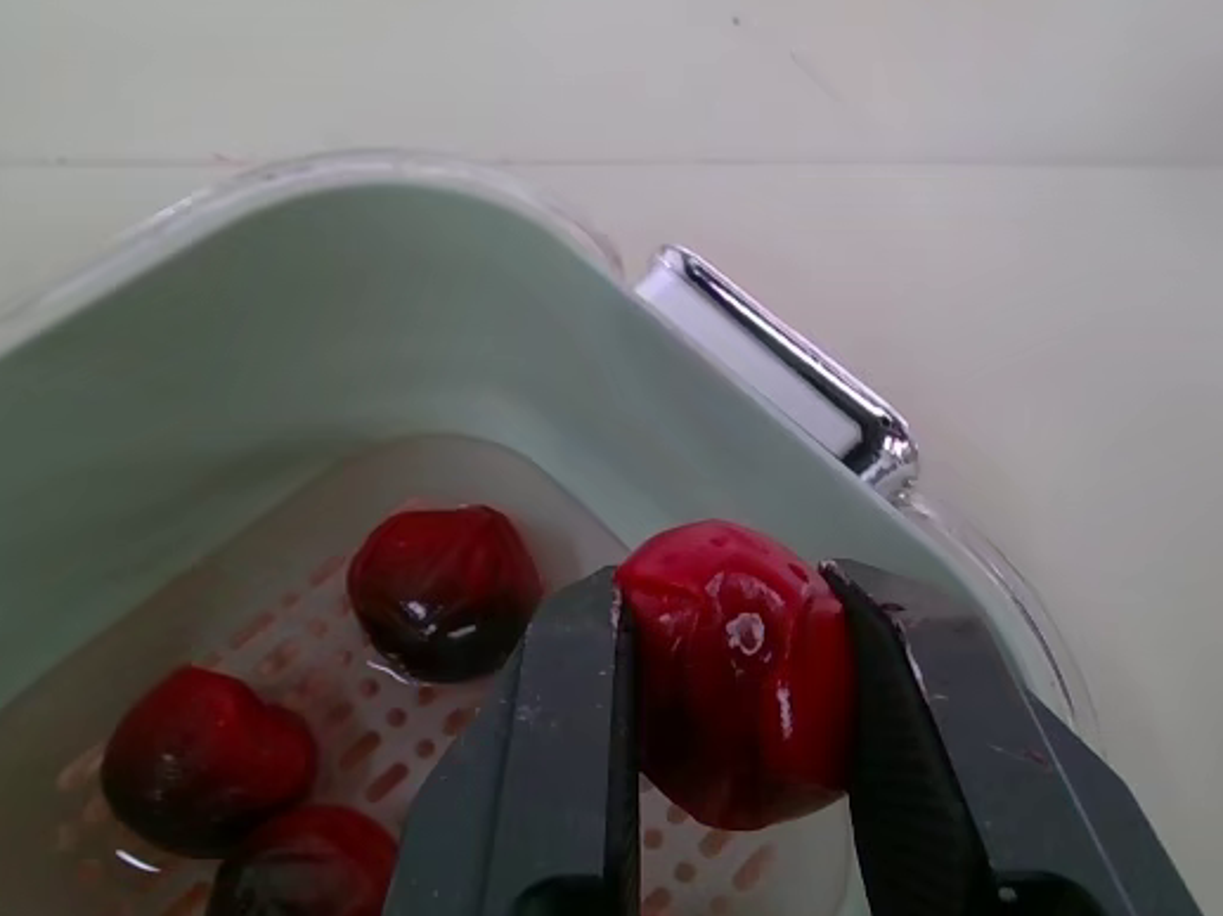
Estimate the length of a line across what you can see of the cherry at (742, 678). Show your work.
Real size ≈ 2.8 cm
Edges: (721, 521), (763, 826)
Size in pixels = sqrt((763 - 721)^2 + (826 - 521)^2) = 308 px
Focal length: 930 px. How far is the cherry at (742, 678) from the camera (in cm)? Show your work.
Depth = focal length * real size / size in pixels = 930 * 2.8 / 308 = 8.5 cm
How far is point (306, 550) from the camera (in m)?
0.18
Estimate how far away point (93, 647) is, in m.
0.17
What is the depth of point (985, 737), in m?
0.07
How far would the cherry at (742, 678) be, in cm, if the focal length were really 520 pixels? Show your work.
Depth = focal length * real size / size in pixels = 520 * 2.8 / 308 = 4.7 cm
